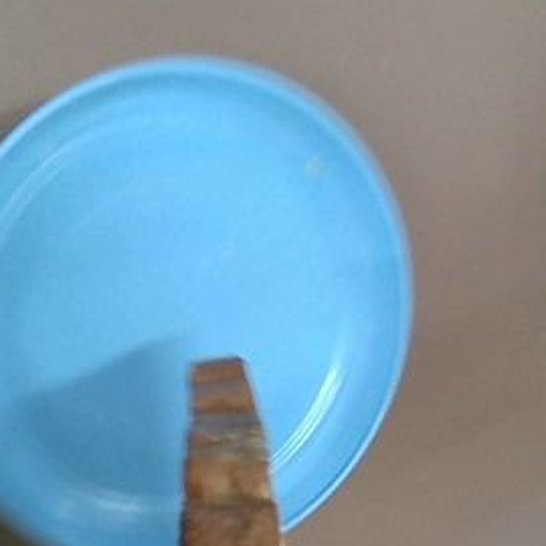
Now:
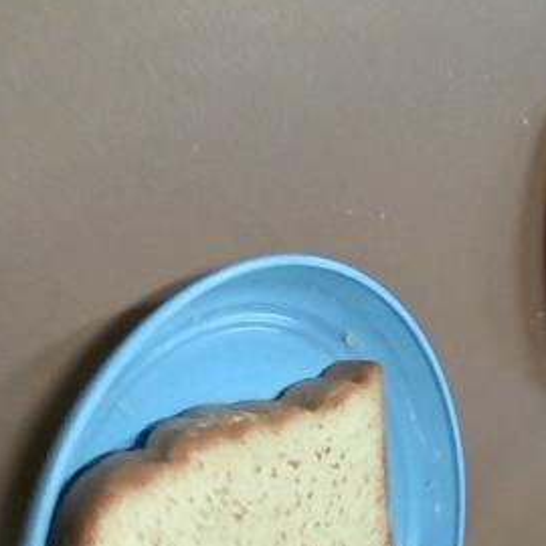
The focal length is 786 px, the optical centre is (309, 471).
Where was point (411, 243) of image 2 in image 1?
[419, 96]
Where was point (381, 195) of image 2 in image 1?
[387, 45]
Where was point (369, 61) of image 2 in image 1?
out of view
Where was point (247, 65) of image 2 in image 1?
out of view
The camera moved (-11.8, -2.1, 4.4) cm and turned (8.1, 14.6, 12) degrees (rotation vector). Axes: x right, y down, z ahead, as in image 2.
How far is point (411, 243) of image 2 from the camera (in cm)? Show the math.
Match in image 1: (419, 96)
Lens distortion: small
With the camera's turn undone = (419, 96) rotated by (-8.1, -14.6, -12) degrees = (153, 228)
Shift in x = 153 − 411 = -258 px
Pixels from centre = 153 − 309 = -156 px
Depth = (focal length × move right − pixels from centre × move ahead) / shift = (786 × (-11.8) − (-156) × 4.4) / (-258) = (-9274.8 − (-686.4)) / (-258) = -8588.4 / (-258) = 33.3 cm
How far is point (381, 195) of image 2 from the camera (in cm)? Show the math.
Match in image 1: (387, 45)
Lens distortion: small
With the camera's turn undone = (387, 45) rotated by (-8.1, -14.6, -12) degrees = (112, 186)
Shift in x = 112 − 381 = -269 px
Pixels from centre = 112 − 309 = -197 px
Depth = (focal length × move right − pixels from centre × move ahead) / shift = (786 × (-11.8) − (-197) × 4.4) / (-269) = (-9274.8 − (-866.8)) / (-269) = -8408 / (-269) = 31.3 cm
